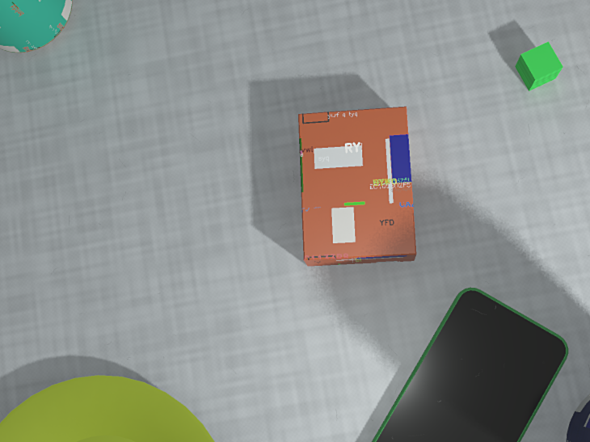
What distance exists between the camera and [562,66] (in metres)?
0.462

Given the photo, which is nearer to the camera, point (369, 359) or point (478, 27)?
point (369, 359)

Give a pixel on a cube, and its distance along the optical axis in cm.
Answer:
(538, 66), 46.4 cm

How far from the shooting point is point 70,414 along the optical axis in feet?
1.514

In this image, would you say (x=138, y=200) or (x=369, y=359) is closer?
(x=369, y=359)

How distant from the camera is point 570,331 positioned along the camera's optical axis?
0.449 m

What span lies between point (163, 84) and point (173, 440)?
24.5cm

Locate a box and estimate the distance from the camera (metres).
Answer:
[356, 187], 0.451 metres

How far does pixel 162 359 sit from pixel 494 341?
0.215 meters

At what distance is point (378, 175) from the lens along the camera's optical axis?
1.478ft

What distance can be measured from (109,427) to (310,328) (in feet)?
0.478

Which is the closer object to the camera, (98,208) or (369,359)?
(369,359)

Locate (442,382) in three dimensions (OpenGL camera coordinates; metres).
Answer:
(0.092, -0.101, -0.443)

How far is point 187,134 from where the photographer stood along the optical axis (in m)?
0.502

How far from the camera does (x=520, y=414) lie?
0.435 metres

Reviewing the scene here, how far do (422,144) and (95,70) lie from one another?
0.241 metres

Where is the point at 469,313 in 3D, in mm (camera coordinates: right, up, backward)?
(111, -58, -450)

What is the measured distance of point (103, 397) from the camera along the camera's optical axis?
1.505 feet

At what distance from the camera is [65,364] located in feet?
1.574
